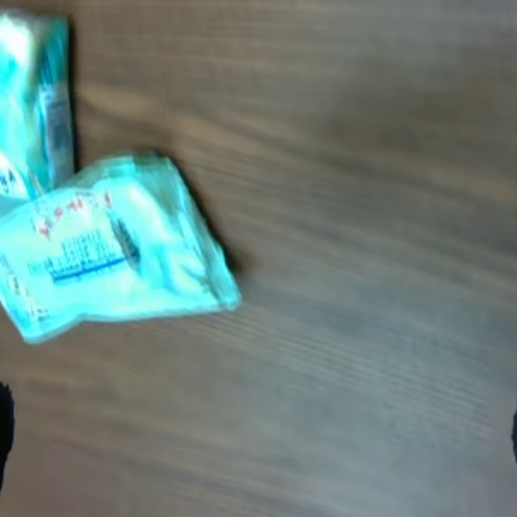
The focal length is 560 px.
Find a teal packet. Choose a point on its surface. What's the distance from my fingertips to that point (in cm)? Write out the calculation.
Where the fingertips would meet: pixel (263, 410), depth ≈ 9.5 cm
Teal packet: pixel (100, 253), depth ≈ 23.2 cm
Ahead = object depth - fingertip depth = 23.2 - 9.5 = 13.7 cm
Right of the fingertips ≈ -6.8 cm
Down from the fingertips ≈ -1.5 cm
Total distance = sqrt(ahead^2 + right^2 + down^2) = sqrt(13.7^2 + (-6.8)^2 + (-1.5)^2) = 15.4 cm
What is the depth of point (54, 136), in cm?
23.5
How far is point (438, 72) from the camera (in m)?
0.19
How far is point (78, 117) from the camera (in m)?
0.25
